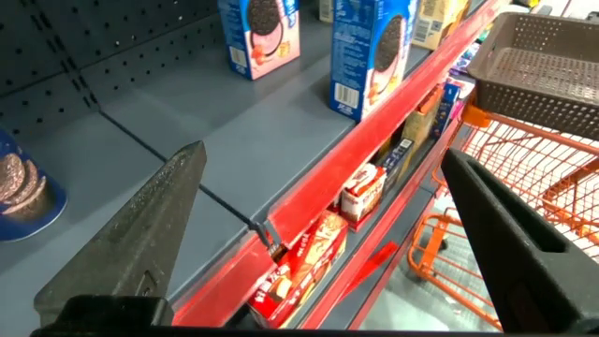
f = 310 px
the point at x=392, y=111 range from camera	39.7 cm
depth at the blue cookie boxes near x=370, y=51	30.8 cm
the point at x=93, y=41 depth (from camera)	36.8 cm
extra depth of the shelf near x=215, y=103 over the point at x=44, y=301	32.7 cm
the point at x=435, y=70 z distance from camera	46.5 cm
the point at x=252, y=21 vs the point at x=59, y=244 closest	the point at x=59, y=244
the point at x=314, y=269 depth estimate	56.2 cm
